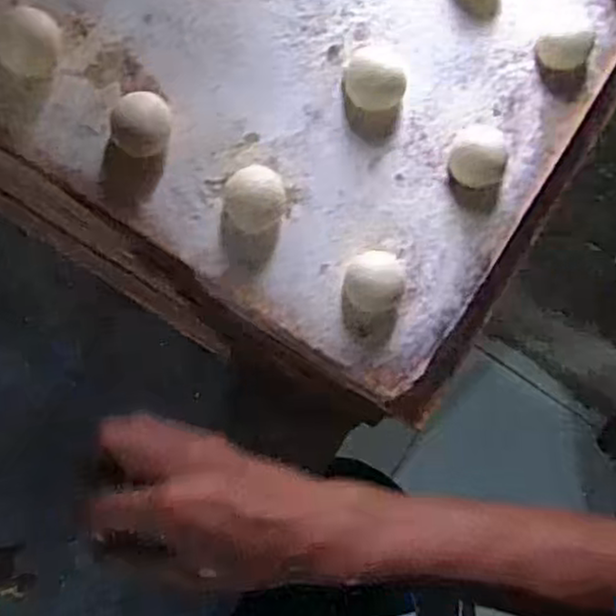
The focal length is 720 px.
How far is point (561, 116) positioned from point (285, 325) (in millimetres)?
202

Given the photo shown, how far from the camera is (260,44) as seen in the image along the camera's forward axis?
401 mm

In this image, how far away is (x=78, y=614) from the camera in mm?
582

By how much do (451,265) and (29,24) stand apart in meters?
0.26

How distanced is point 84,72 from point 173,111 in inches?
2.01

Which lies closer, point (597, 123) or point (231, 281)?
point (231, 281)

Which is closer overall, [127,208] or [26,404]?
[127,208]

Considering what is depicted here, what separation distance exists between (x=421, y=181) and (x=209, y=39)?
0.465ft

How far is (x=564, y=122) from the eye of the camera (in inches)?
16.41

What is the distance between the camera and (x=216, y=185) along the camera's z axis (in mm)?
388

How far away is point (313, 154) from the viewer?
0.40m

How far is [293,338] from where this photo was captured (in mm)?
389

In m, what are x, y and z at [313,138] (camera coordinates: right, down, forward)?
(0.003, -0.094, 0.397)

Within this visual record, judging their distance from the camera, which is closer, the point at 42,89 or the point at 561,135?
the point at 42,89

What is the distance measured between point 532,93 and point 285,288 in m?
0.18

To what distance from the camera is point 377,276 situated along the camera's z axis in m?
0.37

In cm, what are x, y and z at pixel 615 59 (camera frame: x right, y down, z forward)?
(18.3, -14.8, 42.7)

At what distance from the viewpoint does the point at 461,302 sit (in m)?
0.40

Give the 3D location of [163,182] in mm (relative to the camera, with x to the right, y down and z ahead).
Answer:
(-77, -67, 383)

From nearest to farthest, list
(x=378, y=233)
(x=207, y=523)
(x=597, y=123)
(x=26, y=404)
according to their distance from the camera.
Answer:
(x=207, y=523) → (x=378, y=233) → (x=597, y=123) → (x=26, y=404)

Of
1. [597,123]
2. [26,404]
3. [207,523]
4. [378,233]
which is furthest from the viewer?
[26,404]

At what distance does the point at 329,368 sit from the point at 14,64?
229 mm

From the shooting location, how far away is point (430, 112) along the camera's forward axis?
406 millimetres
